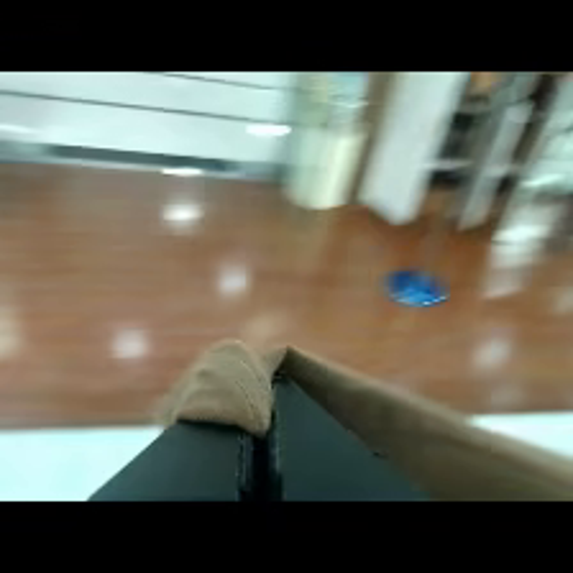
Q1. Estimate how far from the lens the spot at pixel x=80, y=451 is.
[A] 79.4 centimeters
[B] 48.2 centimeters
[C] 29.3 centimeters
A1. A

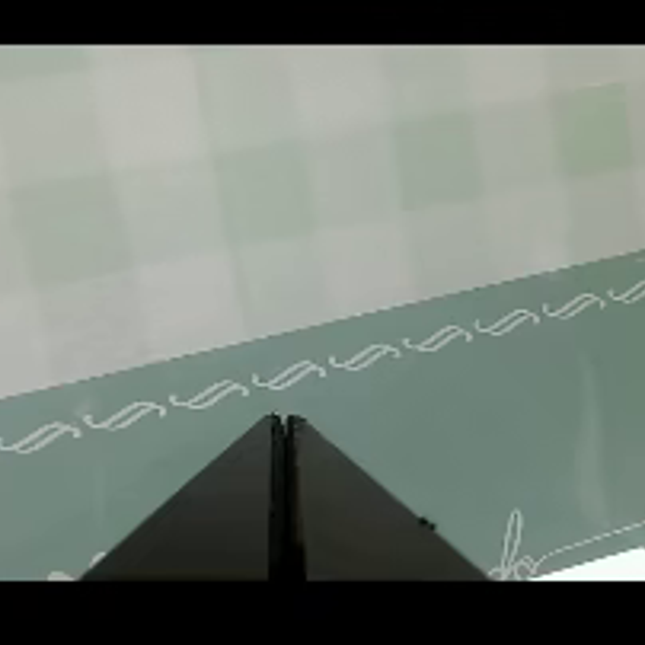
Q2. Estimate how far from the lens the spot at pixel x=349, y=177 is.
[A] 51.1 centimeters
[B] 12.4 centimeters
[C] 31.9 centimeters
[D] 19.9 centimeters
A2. C

